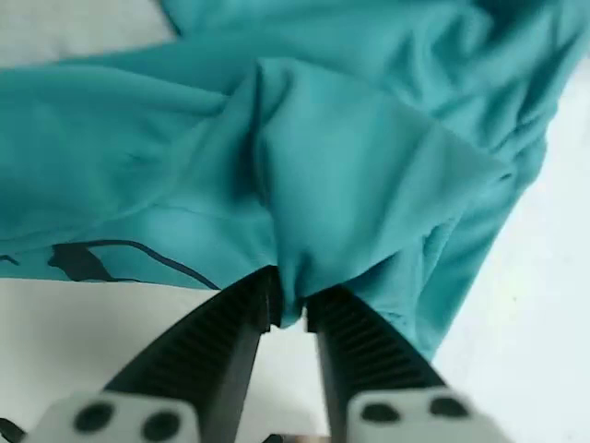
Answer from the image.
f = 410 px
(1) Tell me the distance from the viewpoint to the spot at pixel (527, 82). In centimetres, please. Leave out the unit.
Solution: 14.7
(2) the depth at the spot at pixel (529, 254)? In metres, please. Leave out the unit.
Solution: 0.185
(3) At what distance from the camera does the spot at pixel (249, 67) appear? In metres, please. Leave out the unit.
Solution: 0.146
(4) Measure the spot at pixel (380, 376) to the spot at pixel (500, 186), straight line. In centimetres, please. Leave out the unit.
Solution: 10.9
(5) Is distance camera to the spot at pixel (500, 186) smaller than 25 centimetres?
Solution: yes
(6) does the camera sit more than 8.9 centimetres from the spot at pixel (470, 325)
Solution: yes
